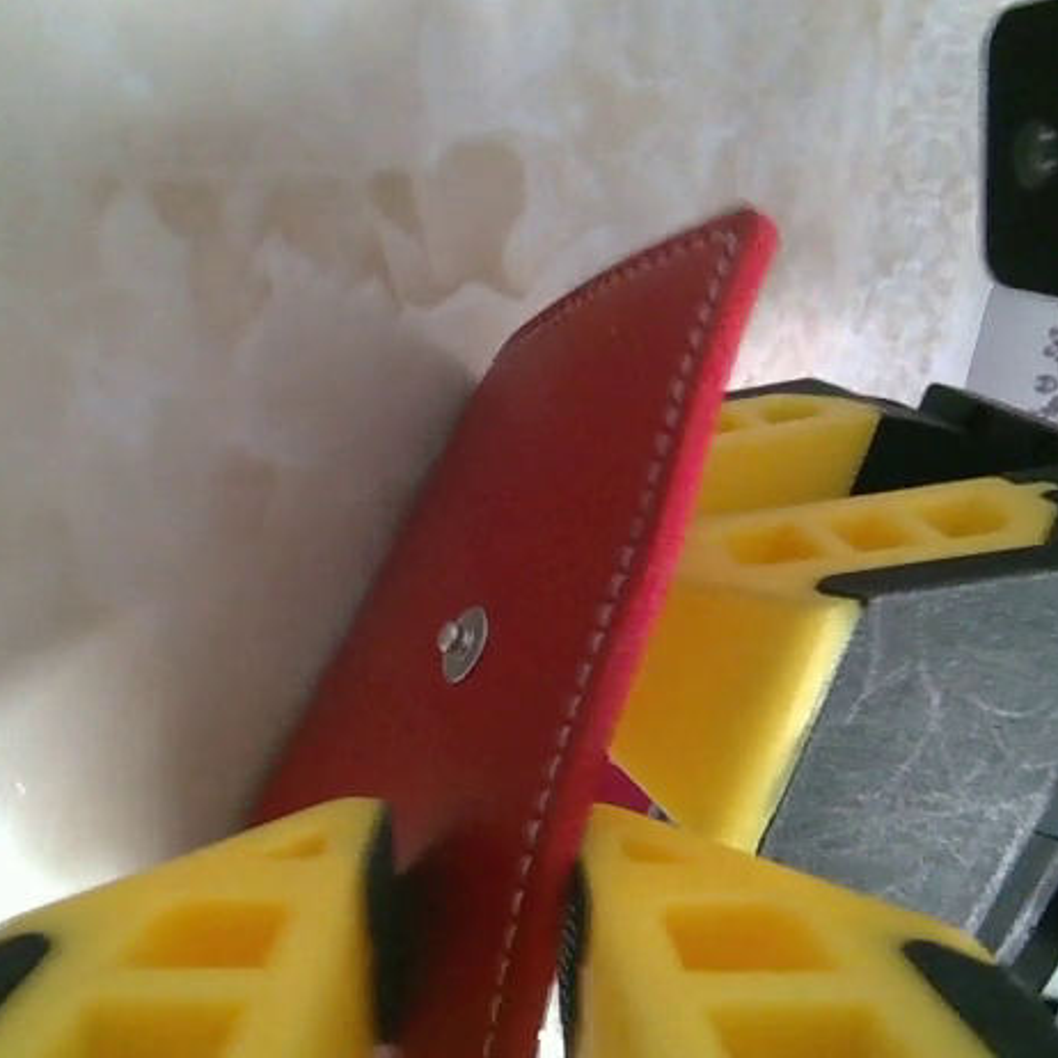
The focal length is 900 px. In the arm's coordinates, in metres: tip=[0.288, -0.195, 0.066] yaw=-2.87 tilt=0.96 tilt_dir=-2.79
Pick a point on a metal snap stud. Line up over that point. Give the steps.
Metal snap stud: pixel (466, 640)
Spot straight below the gripper: (432, 822)
Error right in the picture: about 0.017 m
Error up in the picture: about 0.012 m
Picture right, in the arm's axes = (cos(yaw), sin(yaw)) = (cos(-2.87), sin(-2.87)) = (-0.963, -0.268)
Picture up, in the arm's axes = (-sin(yaw), cos(yaw)) = (0.268, -0.963)
Move = error right * picture right + error up * picture up = 0.017 * (-0.963, -0.268) + 0.012 * (0.268, -0.963) = (-0.013, -0.016) m
New position = tip + move = (0.288, -0.195) + (-0.013, -0.016) = (0.275, -0.211) m
Distance to move = sqrt((-0.013)^2 + (-0.016)^2) = 0.021 m
Lined up before moving (within 0.02 m)? 0.021 >= 0.02, so no
